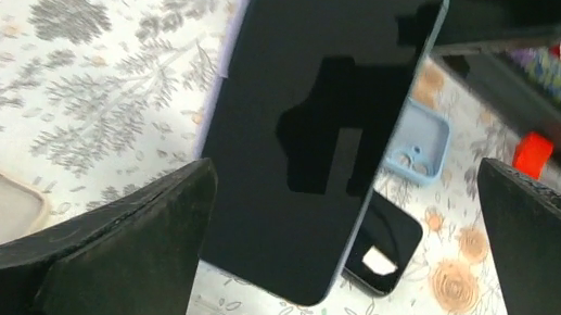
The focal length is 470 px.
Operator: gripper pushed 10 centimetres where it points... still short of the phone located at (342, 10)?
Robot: No.
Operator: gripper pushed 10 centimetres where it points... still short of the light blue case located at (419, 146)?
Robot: Yes.
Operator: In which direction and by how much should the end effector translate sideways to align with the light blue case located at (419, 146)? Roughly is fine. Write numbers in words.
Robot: Right: seven centimetres.
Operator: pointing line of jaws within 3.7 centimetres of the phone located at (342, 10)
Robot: Yes.
